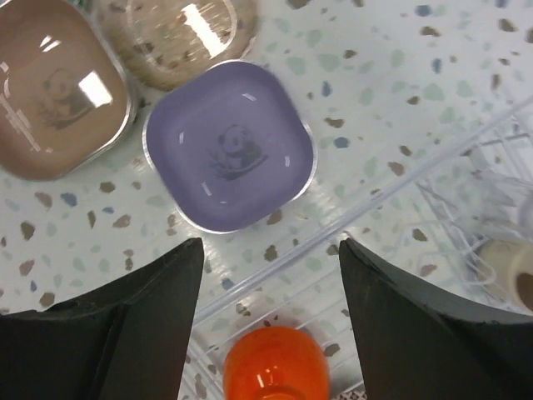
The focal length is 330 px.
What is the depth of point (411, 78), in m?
0.339
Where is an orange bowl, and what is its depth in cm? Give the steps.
Location: (276, 362)
Endpoints: (225, 363), (326, 363)
Apparent span = 326 - 225 = 101 px
True span ≈ 9.9 cm
Distance from the camera = focal length · true span / apparent span = 330 · 9.9 / 101 = 32.3 cm
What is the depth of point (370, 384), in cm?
10.5
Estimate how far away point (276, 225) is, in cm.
35.0
